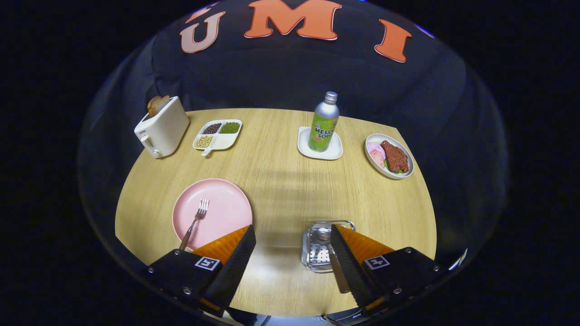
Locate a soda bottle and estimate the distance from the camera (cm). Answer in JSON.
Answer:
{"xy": [324, 122], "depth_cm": 31.8}

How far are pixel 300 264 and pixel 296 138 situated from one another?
39.5cm

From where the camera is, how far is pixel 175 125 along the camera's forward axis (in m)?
0.353

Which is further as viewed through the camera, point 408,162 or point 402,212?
point 408,162

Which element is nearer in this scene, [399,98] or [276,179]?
[276,179]

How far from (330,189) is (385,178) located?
0.615ft

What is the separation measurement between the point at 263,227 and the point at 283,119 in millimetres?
418

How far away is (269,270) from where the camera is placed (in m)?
0.223

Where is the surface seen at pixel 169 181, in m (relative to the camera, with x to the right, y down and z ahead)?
(-0.358, 0.042, 0.319)

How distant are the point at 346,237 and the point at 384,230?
26.8 centimetres

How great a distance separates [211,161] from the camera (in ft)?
1.224

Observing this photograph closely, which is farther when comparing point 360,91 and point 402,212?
point 360,91

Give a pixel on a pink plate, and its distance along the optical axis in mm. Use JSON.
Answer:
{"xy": [227, 203], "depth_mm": 301}

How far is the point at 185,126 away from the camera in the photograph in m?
0.420

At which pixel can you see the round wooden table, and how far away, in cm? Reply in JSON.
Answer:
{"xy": [281, 181], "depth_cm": 35.7}

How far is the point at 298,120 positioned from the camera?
515mm

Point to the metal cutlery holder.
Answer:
(313, 261)

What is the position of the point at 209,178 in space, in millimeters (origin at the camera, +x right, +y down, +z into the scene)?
(-213, 27, 340)

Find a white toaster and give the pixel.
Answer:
[162,126]

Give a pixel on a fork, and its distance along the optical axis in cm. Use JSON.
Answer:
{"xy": [195, 222], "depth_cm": 25.4}

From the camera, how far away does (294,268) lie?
0.231m

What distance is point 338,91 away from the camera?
19.79 inches

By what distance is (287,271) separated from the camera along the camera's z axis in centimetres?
22.5
